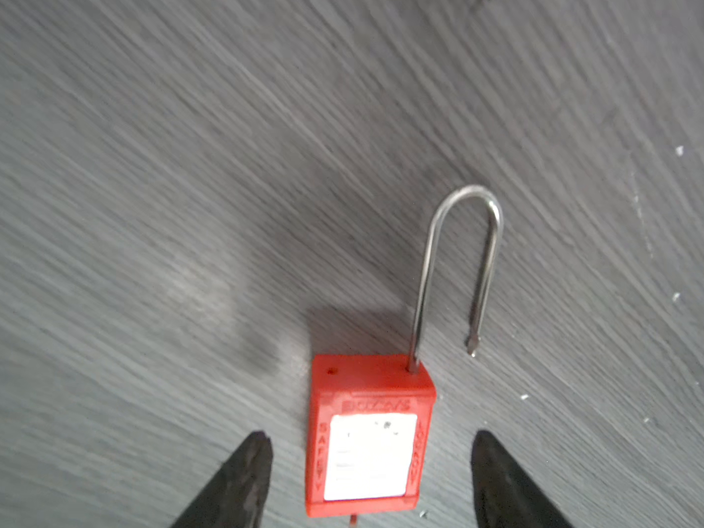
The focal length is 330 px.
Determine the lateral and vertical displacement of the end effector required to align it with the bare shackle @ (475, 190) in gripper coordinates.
Right 3.6 centimeters, up 5.9 centimeters.
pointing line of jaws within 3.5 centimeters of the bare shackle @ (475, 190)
Nope.
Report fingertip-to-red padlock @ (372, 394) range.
1.5 centimeters.
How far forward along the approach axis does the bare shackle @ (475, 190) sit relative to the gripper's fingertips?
4.4 centimeters.
